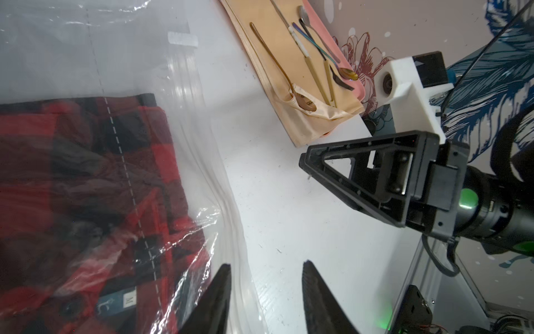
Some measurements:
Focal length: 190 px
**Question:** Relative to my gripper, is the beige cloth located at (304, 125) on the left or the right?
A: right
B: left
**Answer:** A

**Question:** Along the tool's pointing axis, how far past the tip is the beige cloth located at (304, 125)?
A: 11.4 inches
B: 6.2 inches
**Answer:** A

